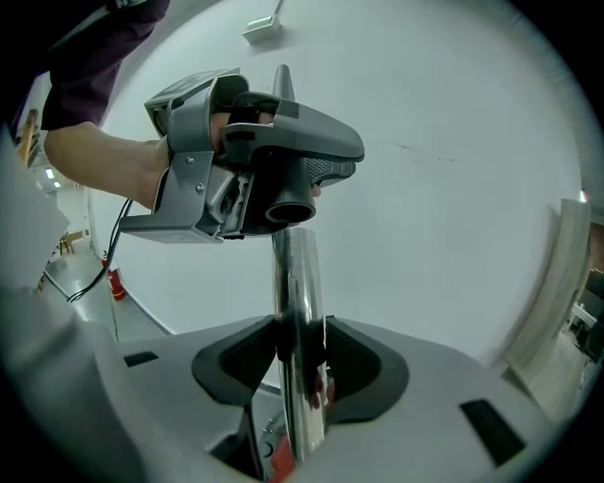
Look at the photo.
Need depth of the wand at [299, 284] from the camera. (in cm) 7.9 centimetres
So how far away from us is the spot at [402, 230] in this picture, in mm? 238 millimetres
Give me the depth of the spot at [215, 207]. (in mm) 100 millimetres
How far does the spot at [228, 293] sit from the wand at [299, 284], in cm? 28.7 centimetres
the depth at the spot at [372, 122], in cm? 20.1 centimetres
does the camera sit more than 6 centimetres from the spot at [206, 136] yes
